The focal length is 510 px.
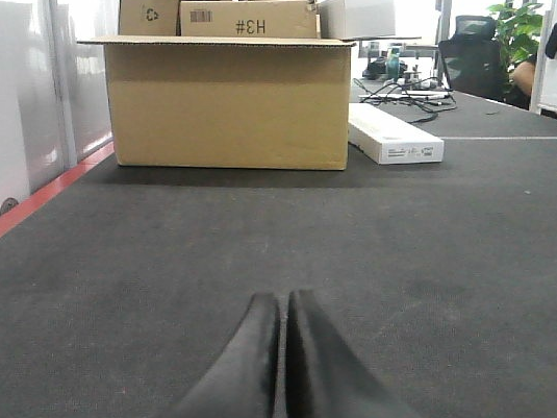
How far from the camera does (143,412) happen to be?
0.369 metres

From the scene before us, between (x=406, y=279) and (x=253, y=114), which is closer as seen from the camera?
(x=406, y=279)

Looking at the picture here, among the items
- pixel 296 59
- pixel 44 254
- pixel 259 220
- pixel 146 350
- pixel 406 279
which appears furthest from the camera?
pixel 296 59

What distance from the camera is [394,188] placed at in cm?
89.3

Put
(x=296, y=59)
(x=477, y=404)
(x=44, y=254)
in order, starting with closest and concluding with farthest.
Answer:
1. (x=477, y=404)
2. (x=44, y=254)
3. (x=296, y=59)

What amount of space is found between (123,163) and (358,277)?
0.613 metres

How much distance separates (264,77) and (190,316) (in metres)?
0.566

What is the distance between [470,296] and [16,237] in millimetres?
554

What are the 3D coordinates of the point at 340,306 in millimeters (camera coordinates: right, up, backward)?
(62, -96, -506)

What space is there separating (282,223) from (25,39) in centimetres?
57.0

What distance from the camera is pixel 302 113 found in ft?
3.150

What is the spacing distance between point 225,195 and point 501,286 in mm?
455

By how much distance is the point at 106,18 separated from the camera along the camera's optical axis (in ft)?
4.366

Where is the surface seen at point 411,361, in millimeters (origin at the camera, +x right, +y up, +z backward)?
(109, -124, -424)

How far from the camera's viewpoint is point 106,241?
665 millimetres

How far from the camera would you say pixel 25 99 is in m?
0.898

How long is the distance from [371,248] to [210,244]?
0.201 m

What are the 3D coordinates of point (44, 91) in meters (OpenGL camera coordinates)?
(-0.436, 0.220, -0.971)

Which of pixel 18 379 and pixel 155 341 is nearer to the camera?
pixel 18 379

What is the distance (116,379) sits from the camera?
1.321 ft

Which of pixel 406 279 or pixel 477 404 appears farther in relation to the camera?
pixel 406 279

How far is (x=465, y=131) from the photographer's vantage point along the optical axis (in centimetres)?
141.5

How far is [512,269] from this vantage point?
58.7 centimetres
